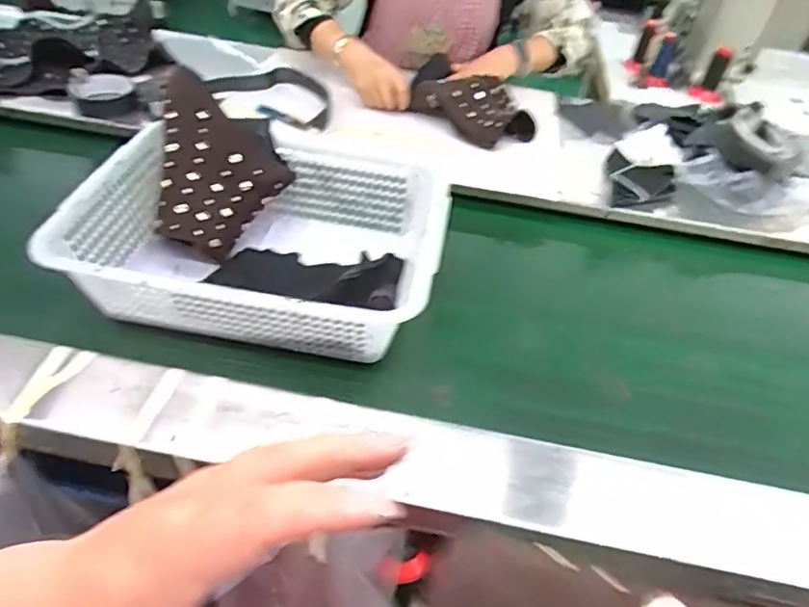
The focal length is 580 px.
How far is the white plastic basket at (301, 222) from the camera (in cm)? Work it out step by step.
Edges: (36, 229), (429, 298)
True size ≈ 47.0 cm
Size in the image = √((429 - 36)² + (298 - 229)²) = 399 px
Depth = focal length · true size / size in the image = 580 · 47.0 / 399 = 68.3 cm
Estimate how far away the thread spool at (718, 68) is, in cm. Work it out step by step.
Edges: (727, 46), (707, 89)
True size ≈ 9.2 cm
Size in the image = √((727 - 707)² + (89 - 46)²) = 47 px
Depth = focal length · true size / size in the image = 580 · 9.2 / 47 = 113.5 cm
